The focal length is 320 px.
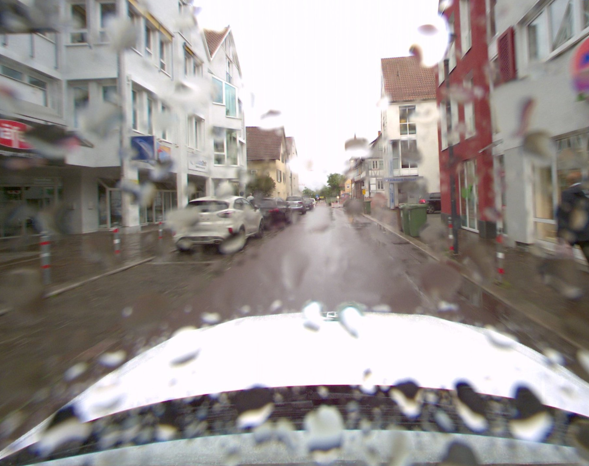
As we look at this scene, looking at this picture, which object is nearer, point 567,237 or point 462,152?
point 567,237

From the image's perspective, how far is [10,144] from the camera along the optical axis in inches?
308

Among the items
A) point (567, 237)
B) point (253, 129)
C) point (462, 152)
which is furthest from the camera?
point (253, 129)

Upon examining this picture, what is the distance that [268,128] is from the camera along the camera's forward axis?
139 feet

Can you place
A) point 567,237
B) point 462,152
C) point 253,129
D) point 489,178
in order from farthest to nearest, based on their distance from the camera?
point 253,129, point 462,152, point 489,178, point 567,237

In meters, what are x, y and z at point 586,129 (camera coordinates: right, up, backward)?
(4.96, 1.70, -4.70)

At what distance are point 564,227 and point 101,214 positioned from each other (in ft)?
59.3

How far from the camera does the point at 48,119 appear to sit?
8.70 m

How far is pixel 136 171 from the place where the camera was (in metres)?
14.5

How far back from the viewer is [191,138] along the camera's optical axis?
64.0ft

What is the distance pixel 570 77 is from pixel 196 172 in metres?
19.6

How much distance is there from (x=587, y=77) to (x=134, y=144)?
14.9 m

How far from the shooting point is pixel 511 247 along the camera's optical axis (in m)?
7.21

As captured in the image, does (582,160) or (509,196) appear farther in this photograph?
(509,196)

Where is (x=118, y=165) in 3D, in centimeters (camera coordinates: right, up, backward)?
(-730, 287, -1403)

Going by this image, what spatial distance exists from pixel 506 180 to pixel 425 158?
772 inches

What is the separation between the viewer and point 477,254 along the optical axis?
6857 millimetres

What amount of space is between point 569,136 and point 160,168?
644 inches

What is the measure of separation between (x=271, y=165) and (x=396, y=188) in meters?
16.9

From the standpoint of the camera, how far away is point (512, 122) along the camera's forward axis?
6.74 meters

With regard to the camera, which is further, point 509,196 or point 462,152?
point 462,152

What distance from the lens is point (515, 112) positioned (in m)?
6.58

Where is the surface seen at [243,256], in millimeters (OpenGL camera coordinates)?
(-1231, -554, -8257)
